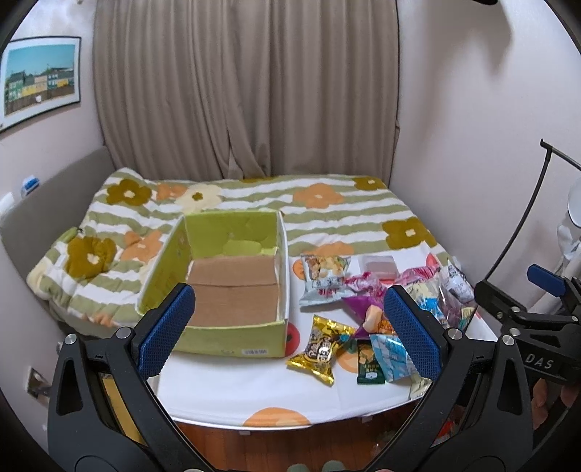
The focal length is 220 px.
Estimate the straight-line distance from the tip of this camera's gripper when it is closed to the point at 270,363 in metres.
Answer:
0.301

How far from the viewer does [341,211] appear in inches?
44.00

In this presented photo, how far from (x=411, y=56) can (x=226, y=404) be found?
1.788 metres

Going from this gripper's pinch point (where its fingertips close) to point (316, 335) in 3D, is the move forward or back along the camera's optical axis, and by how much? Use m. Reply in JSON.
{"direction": "forward", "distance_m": 0.225}

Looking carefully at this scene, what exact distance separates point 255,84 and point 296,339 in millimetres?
1425

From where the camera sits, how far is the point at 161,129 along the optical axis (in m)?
1.212

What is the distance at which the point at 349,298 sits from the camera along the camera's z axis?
40.5 centimetres

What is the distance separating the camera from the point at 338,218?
1.070 m

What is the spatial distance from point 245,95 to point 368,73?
2.721 ft

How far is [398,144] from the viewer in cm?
136.9

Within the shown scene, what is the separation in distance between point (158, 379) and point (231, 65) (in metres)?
1.502

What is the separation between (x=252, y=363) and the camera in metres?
0.339

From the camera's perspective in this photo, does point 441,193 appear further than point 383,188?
No

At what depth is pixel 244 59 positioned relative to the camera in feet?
3.722

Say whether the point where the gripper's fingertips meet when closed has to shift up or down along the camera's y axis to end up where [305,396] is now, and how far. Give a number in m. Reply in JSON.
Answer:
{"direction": "down", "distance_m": 0.248}

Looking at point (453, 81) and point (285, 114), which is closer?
point (453, 81)

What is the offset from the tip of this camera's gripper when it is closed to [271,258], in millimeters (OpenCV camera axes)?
(-43, 49, 410)

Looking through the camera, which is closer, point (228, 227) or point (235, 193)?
point (228, 227)

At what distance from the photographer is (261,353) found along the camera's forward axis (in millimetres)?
333

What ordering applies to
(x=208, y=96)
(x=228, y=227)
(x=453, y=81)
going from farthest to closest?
(x=208, y=96)
(x=453, y=81)
(x=228, y=227)

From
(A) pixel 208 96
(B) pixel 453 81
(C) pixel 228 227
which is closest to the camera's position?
(C) pixel 228 227

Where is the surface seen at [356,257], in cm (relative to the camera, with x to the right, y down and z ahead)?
(18.0, 9.0, 57.5)

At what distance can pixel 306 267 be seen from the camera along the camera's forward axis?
18.84 inches

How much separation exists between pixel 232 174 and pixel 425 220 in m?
1.228

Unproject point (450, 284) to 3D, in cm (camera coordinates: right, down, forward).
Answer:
(32.8, 12.2, 35.7)

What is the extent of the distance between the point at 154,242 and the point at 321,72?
4.551 ft

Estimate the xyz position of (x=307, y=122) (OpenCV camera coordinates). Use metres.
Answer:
(0.119, -0.668, 1.360)
